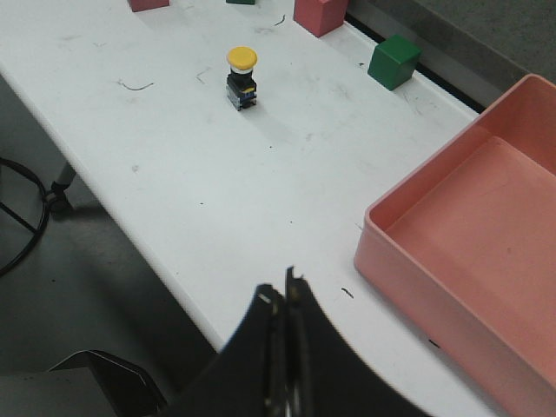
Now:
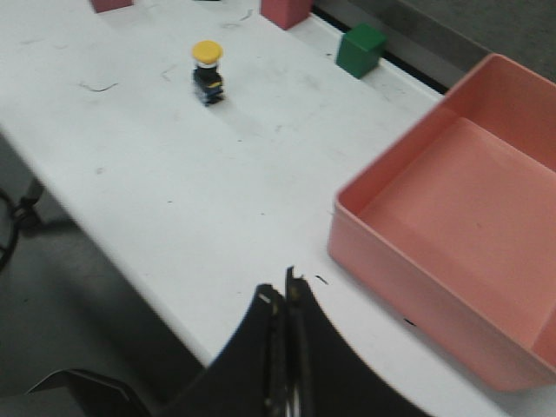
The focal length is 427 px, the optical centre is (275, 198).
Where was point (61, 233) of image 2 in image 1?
[89, 219]
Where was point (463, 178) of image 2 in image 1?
[491, 197]
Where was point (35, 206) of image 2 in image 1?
[65, 191]
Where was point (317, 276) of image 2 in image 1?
[343, 289]
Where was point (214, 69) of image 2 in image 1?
[249, 75]
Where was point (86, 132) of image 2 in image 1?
[124, 131]
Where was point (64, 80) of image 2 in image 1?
[105, 79]
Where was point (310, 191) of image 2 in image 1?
[337, 202]
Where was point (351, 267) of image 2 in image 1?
[373, 281]
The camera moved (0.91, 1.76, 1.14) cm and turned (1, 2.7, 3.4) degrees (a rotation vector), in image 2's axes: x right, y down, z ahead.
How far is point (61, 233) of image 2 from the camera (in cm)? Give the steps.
Match in image 1: (89, 219)
Lens distortion: small
With the camera's turn undone = (89, 219) rotated by (-1, -2.7, -3.4) degrees = (66, 239)
Parallax in y = 239 - 233 = 6 px, too small to triangulate
Estimated depth ~ 132.9 cm
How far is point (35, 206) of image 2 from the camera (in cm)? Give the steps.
Match in image 1: (65, 191)
Lens distortion: small
With the camera's turn undone = (65, 191) rotated by (-1, -2.7, -3.4) degrees = (40, 212)
Parallax in y = 212 - 206 = 6 px, too small to triangulate
Estimated depth ~ 137.2 cm
